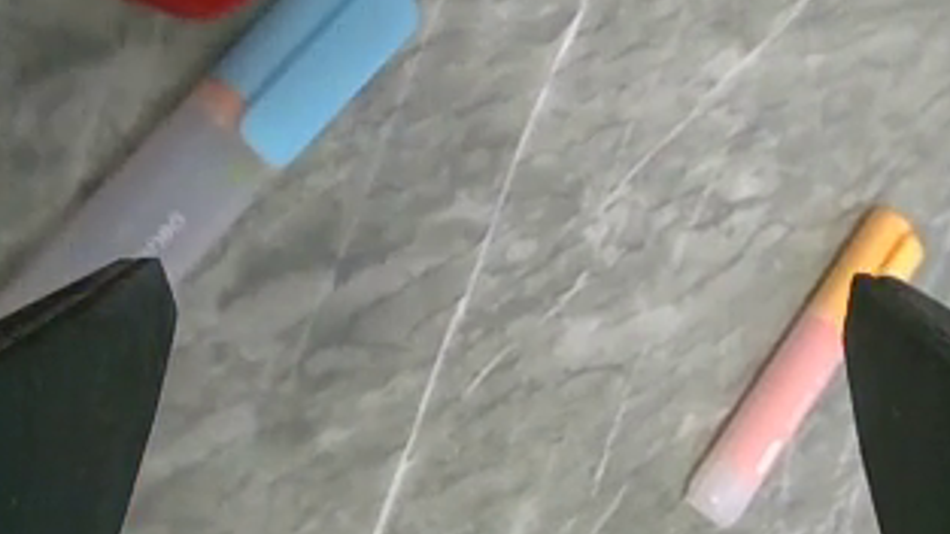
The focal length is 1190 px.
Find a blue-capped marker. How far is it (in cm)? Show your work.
Location: (344, 22)
Opposite edges: (158, 124), (244, 206)
Span in the image = sqrt((244 - 158)^2 + (206 - 124)^2) = 119 px
True span ≈ 2.1 cm
Depth = focal length * true span / span in the image = 1190 * 2.1 / 119 = 21.0 cm
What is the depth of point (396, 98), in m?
0.257
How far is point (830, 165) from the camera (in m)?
0.379
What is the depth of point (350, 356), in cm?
27.1
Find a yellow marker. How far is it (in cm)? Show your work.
Location: (881, 250)
Opposite edges: (698, 512), (907, 221)
Span in the image = sqrt((907 - 698)^2 + (512 - 221)^2) = 358 px
True span ≈ 11.8 cm
Depth = focal length * true span / span in the image = 1190 * 11.8 / 358 = 39.2 cm
